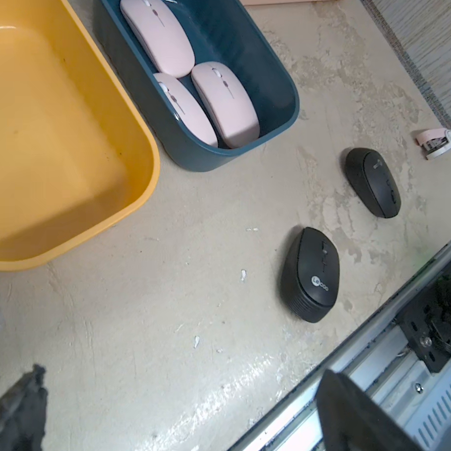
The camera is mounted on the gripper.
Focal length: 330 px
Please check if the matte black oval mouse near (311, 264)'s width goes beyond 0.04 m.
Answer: Yes
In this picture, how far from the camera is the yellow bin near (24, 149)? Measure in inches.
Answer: Roughly 12 in.
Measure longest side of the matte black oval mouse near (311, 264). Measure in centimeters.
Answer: Best guess, 9 cm.
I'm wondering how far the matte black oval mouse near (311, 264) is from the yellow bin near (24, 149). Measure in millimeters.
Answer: Close to 296 mm.
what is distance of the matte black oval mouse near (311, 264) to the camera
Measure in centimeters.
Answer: Roughly 34 cm.
